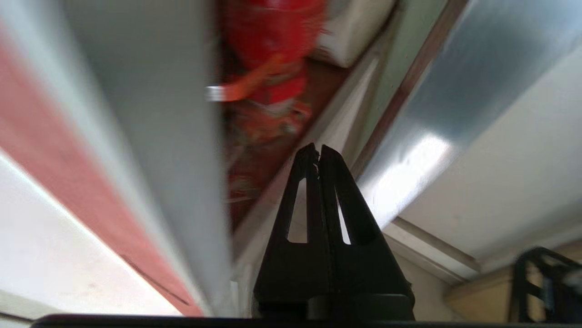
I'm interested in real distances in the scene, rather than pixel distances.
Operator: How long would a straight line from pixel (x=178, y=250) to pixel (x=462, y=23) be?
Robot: Around 41.7 cm, point to point.
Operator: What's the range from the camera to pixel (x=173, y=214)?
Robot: Around 13.6 cm.
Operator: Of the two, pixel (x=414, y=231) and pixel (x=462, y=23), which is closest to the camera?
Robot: It's pixel (x=462, y=23).
